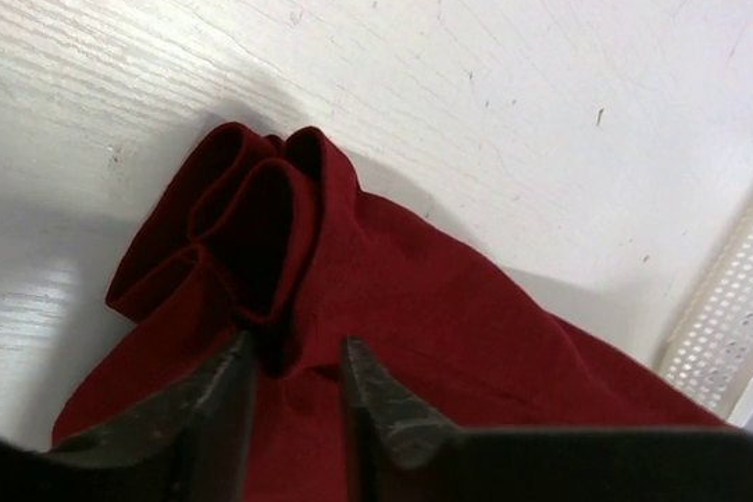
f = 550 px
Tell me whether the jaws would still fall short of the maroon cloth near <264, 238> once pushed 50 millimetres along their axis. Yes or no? no
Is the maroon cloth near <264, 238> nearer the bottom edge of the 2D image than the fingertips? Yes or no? no
